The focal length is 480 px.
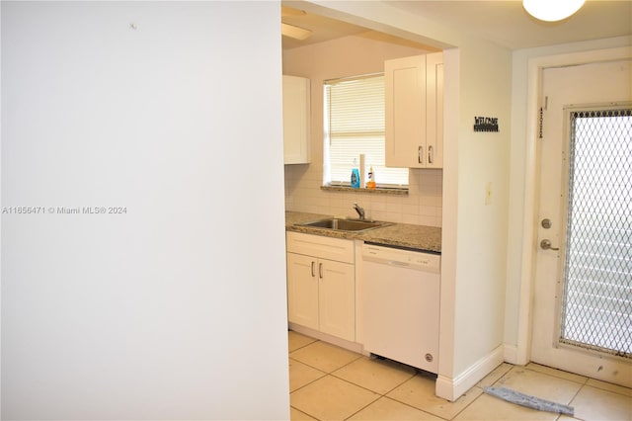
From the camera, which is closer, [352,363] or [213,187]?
[213,187]

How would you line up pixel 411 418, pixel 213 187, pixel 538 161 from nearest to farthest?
pixel 213 187
pixel 411 418
pixel 538 161

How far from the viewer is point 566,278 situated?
11.3 feet

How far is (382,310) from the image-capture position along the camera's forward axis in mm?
3502

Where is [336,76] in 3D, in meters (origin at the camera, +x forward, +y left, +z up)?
(4.36, -0.18, 1.21)

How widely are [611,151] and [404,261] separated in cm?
153

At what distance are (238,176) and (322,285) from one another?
2205 mm

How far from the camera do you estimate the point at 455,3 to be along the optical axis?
2.41 m

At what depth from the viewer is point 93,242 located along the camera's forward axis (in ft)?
4.90

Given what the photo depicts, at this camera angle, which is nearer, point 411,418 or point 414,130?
point 411,418

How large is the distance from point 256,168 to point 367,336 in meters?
2.15

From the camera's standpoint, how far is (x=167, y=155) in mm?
1642

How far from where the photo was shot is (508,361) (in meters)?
3.64

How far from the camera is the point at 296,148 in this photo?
4.48m

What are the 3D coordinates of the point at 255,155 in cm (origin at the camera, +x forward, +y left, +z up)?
(189, 24, 21)

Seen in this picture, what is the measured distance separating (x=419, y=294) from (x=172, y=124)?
7.19 feet

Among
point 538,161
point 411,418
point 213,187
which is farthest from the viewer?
point 538,161

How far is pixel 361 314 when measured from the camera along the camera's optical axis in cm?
367

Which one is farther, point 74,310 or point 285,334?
point 285,334

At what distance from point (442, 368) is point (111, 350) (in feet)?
7.38

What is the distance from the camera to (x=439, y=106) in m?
3.33

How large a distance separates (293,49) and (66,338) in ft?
12.5

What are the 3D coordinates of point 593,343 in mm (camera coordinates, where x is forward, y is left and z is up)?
(3342, -1923, -919)
